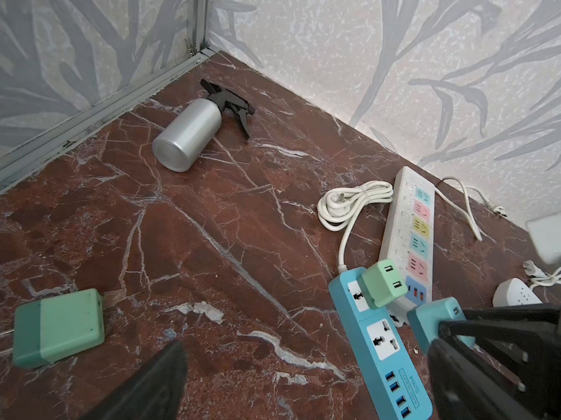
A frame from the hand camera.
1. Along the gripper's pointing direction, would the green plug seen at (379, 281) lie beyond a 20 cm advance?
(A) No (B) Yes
A
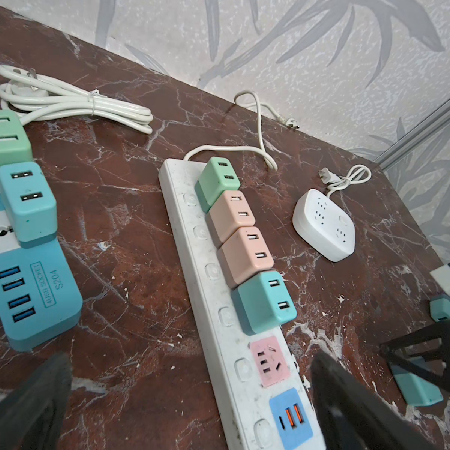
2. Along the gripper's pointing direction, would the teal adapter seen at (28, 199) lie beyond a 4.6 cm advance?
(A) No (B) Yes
B
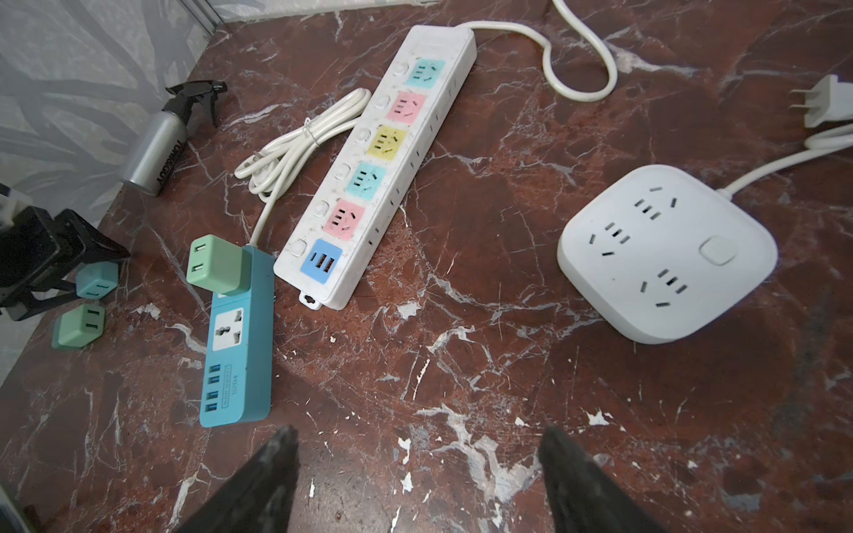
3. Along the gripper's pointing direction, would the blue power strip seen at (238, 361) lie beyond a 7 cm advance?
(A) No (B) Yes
B
